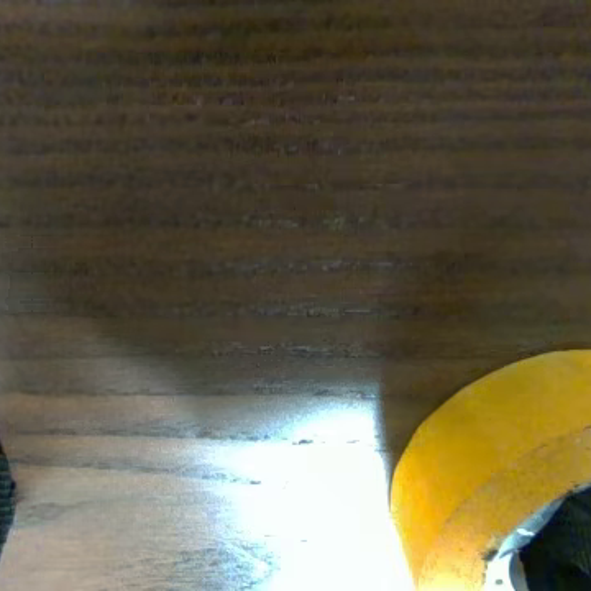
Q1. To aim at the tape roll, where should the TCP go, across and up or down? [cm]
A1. 4.5 cm to the right / 2.4 cm up

